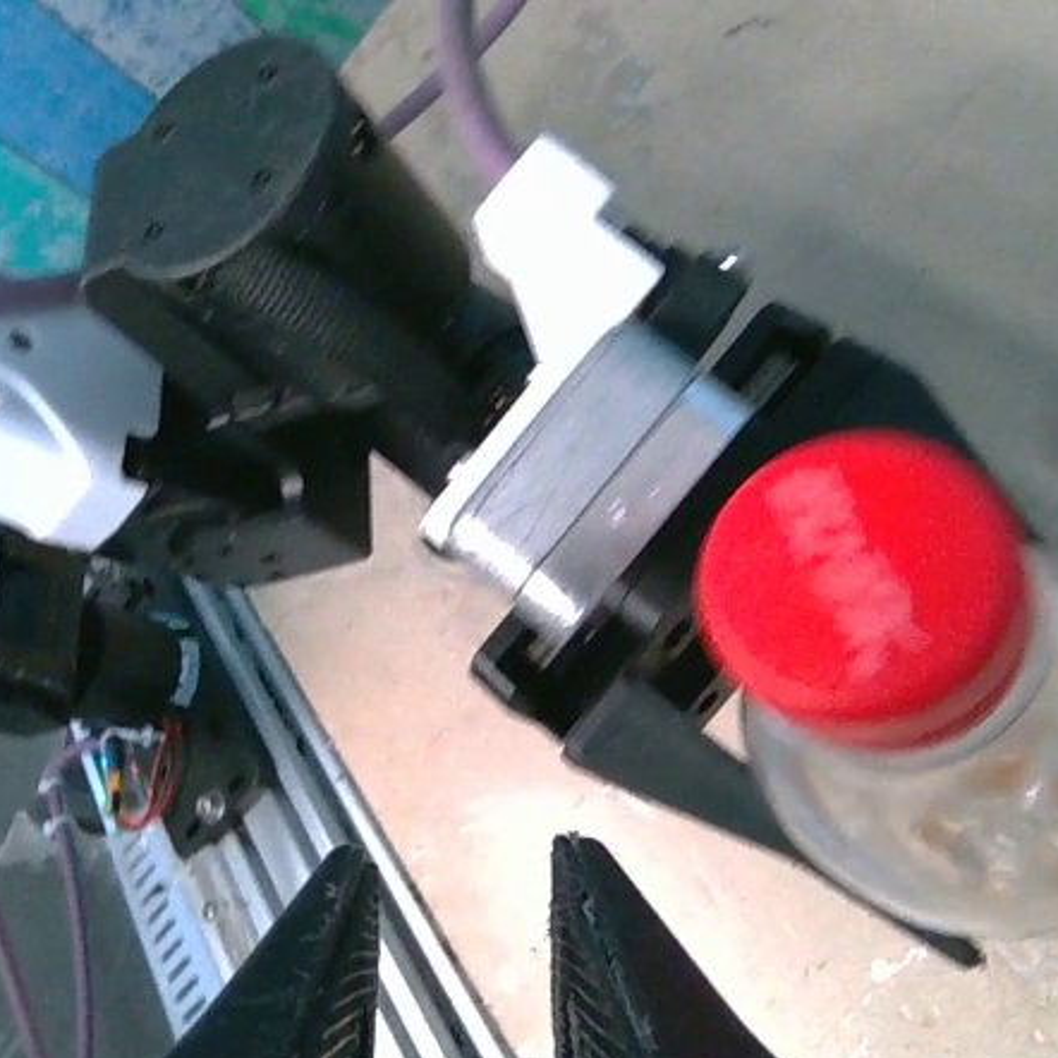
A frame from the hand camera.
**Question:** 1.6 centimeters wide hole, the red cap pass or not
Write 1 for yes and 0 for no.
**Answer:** 0

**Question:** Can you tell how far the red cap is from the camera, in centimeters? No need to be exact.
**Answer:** 8

